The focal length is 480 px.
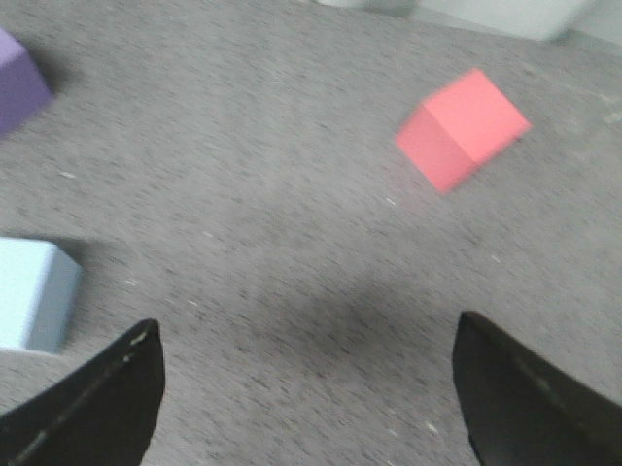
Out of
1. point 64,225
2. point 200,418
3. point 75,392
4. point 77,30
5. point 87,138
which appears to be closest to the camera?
point 75,392

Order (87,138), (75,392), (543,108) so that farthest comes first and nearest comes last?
(543,108) > (87,138) > (75,392)

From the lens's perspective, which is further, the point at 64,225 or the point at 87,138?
the point at 87,138

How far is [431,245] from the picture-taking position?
38.0 centimetres

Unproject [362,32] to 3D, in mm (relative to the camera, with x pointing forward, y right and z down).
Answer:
(437, 49, -172)

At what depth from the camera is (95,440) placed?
79mm

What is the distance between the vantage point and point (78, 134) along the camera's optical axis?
1.177 ft

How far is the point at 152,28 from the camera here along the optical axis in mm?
400

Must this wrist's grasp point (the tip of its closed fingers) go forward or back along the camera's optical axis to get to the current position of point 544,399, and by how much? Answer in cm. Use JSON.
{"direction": "back", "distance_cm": 4.0}

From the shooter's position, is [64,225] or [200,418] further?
[64,225]

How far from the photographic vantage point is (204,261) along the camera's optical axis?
0.344 meters

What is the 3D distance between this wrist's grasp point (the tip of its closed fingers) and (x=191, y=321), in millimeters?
231

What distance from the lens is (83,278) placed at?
1.071ft

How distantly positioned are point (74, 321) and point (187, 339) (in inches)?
2.89

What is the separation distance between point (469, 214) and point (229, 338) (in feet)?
0.710

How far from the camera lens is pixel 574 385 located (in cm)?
8.1

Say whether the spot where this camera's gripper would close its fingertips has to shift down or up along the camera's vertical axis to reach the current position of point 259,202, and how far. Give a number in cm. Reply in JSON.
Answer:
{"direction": "up", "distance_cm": 4.7}

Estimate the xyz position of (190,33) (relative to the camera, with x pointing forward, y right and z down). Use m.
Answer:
(0.405, -0.099, -0.158)

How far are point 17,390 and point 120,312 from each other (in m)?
0.074

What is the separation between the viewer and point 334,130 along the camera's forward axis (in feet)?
1.309

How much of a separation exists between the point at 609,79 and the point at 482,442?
49.1cm

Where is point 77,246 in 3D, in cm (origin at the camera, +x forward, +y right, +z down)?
(33.2, -15.9, 1.7)

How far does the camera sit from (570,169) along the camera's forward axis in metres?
0.429

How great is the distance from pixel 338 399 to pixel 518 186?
236 millimetres

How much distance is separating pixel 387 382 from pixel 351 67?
0.263 metres

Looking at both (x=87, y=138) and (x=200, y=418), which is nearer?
(x=200, y=418)

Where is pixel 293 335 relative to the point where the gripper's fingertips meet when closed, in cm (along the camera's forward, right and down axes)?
(22.1, -1.3, 4.8)
